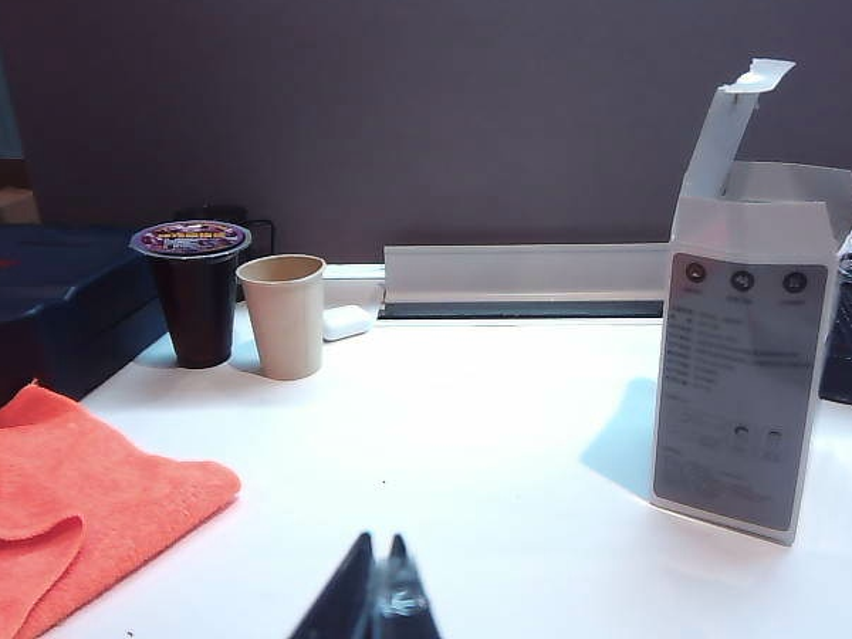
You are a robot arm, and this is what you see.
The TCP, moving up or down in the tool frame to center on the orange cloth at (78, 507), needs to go 8 in down.
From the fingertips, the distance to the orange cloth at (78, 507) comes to 14 in.
